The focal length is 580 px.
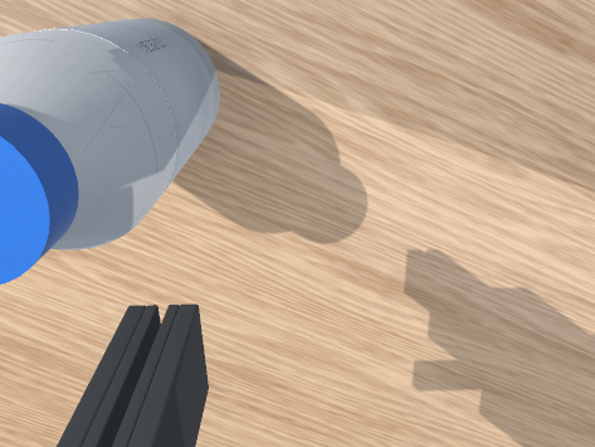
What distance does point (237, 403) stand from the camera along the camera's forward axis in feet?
0.867

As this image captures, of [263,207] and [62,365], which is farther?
[62,365]

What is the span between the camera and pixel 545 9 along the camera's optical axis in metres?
0.201

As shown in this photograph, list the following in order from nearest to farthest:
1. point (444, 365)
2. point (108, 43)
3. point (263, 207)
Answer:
point (108, 43)
point (263, 207)
point (444, 365)

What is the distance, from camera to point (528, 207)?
22.8 cm

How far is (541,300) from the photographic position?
0.795ft

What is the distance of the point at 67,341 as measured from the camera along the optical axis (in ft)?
0.833

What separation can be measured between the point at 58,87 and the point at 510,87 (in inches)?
6.28

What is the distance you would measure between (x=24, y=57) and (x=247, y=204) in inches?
4.75

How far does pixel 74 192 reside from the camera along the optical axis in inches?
4.20

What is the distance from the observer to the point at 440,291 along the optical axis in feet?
0.793

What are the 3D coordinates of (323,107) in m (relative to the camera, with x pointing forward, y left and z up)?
(0.215, -0.010, 0.043)

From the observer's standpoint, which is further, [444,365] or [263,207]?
[444,365]

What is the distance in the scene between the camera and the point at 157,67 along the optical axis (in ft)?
0.482

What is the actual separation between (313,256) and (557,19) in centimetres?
12.5

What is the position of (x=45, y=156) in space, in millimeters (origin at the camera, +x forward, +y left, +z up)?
(99, 42, 11)

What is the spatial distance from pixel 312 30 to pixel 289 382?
15.0cm

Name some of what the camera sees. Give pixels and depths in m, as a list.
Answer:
- bottle (53,145): 0.103 m
